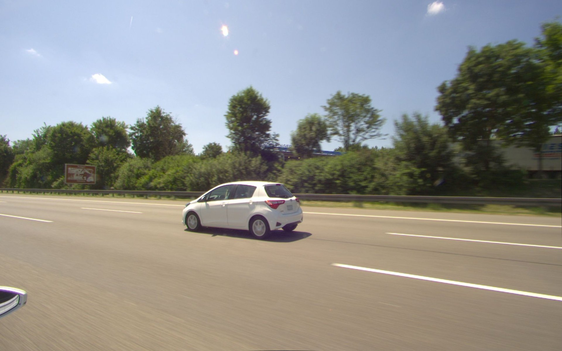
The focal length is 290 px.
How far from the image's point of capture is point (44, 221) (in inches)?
430

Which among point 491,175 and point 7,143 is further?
point 7,143

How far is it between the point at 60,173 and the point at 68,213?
4240 centimetres

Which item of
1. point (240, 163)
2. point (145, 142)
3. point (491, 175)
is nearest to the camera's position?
point (491, 175)

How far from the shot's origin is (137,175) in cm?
3683

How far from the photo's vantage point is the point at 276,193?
28.0ft

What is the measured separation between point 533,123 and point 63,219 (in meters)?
30.0

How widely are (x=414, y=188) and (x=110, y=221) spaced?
61.0 feet

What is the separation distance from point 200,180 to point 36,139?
194 ft

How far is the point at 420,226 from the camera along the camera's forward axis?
30.9ft

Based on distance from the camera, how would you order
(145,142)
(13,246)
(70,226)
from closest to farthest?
(13,246) < (70,226) < (145,142)

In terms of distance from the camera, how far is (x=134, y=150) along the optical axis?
41.5 metres

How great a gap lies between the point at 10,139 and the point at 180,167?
7429cm

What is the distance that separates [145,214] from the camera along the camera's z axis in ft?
43.5

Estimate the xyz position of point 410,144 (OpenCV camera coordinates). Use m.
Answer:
(9.21, -2.48, 20.53)

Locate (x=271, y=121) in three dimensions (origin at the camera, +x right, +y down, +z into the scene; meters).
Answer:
(-1.05, -6.28, 31.67)

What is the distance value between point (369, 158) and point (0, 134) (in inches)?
3716

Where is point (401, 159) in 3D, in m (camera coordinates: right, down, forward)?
(9.11, -1.57, 21.80)

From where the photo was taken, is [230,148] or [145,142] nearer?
[230,148]

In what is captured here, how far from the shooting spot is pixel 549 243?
6.94 m

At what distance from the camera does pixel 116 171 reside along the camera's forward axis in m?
41.7

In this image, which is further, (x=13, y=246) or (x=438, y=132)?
(x=438, y=132)

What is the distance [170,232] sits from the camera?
336 inches
